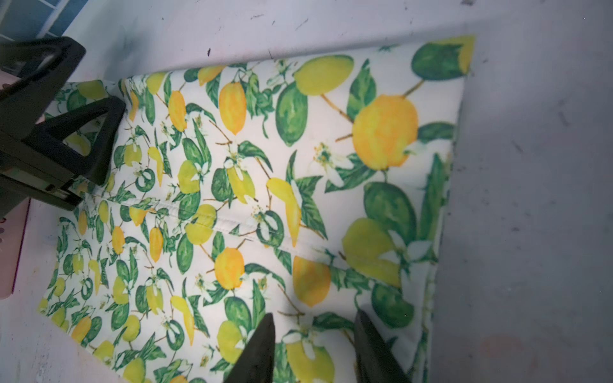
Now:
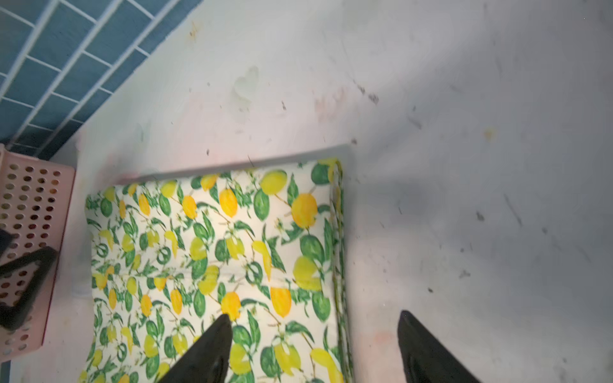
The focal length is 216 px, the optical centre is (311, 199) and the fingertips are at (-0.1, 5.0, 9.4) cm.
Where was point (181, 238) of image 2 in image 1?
[167, 160]
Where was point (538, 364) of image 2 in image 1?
out of view
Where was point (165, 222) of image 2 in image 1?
[149, 134]
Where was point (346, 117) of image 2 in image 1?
out of view
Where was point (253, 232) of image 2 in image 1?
[270, 163]
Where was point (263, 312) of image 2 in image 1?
[276, 290]
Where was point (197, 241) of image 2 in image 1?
[188, 166]
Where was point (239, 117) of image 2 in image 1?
out of view
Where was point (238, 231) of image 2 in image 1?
[244, 159]
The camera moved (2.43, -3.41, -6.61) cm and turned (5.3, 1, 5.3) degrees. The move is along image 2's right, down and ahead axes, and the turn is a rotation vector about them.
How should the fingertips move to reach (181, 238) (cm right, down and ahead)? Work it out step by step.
Match in image 1: (167, 160)
Lens distortion: small, but non-square pixels can throw off triangulation
Estimated depth ≈ 22.2 cm
Right of the camera ≈ -13.4 cm
Down from the camera ≈ 3.8 cm
Offset = (right, down, depth) − fingertips = (-13.4, 3.8, 22.2) − (-0.1, 5.0, 9.4) = (-13.3, -1.2, 12.8) cm
If I closed now, would that point be between the fingertips? no
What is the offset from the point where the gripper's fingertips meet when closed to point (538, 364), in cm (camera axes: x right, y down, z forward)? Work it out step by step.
Match in image 1: out of view, so can't triangulate
Estimated depth ≈ 10.7 cm
Right of the camera ≈ 11.3 cm
Down from the camera ≈ 7.6 cm
Offset = (right, down, depth) − fingertips = (11.3, 7.6, 10.7) − (-0.1, 5.0, 9.4) = (11.4, 2.6, 1.3) cm
If I closed now, would that point be between the fingertips? no
